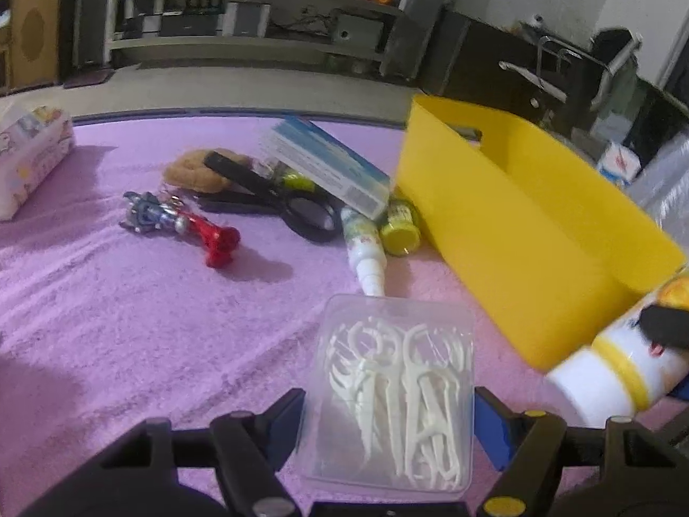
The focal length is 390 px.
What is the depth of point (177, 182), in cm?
30.9
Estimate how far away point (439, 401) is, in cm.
13.3
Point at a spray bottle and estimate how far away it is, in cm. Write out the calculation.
Position in the image: (364, 249)
Edge pixels: (348, 255), (383, 248)
Size in the image = √((383 − 348)² + (255 − 248)²) = 36 px
True size ≈ 2.9 cm
Distance = focal length × true size ÷ size in the image = 390 × 2.9 ÷ 36 = 31.4 cm
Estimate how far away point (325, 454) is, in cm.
12.3
